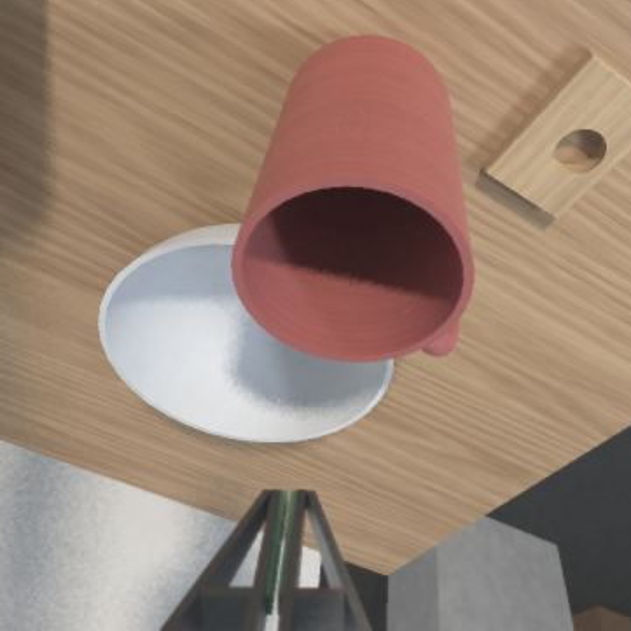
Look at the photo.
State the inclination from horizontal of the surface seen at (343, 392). 65 deg
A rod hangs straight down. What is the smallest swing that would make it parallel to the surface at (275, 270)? 0 deg
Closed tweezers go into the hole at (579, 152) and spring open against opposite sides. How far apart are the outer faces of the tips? 21 mm
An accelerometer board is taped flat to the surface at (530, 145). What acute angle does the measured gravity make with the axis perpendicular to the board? 0 deg
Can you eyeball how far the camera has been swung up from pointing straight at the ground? 45 deg
